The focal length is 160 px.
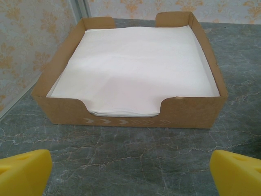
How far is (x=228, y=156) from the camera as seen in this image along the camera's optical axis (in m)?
0.080

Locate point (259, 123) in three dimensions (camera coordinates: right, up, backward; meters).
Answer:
(0.158, -0.030, -0.191)

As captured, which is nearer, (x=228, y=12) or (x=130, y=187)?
(x=130, y=187)

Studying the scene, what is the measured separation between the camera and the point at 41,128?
21.4 cm

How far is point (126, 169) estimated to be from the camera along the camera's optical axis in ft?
0.558

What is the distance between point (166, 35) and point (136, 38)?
0.172 feet

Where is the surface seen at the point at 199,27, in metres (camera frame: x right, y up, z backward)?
(0.109, 0.108, -0.244)

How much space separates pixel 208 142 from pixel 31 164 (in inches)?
6.82

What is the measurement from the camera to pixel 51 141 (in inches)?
7.90

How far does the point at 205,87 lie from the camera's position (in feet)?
0.607

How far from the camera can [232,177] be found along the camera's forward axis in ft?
0.247

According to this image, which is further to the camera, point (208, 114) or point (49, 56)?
point (49, 56)

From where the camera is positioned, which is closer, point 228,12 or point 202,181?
point 202,181

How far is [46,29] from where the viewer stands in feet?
1.229

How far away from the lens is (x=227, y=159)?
7.9cm

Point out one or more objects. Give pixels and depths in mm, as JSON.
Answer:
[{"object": "cardboard napkin box", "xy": [130, 121], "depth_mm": 189}]

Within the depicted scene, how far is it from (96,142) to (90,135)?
1.4cm

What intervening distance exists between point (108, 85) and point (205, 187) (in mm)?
154
